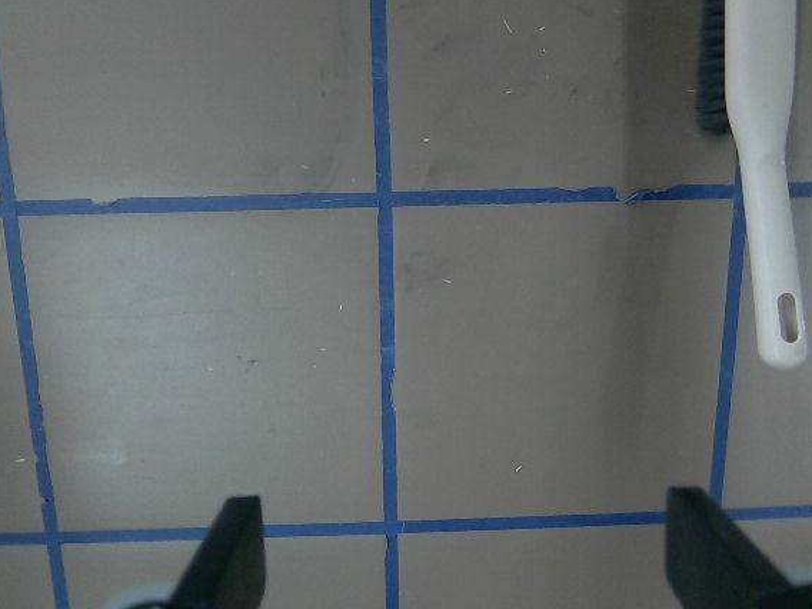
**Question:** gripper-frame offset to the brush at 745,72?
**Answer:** Shift 17 cm right, 14 cm up and 23 cm forward.

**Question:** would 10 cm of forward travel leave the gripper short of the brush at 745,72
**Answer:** Yes

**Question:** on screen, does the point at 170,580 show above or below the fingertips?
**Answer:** In the shot, the point at 170,580 is below the fingertips.

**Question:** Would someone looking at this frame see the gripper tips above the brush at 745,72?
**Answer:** No.

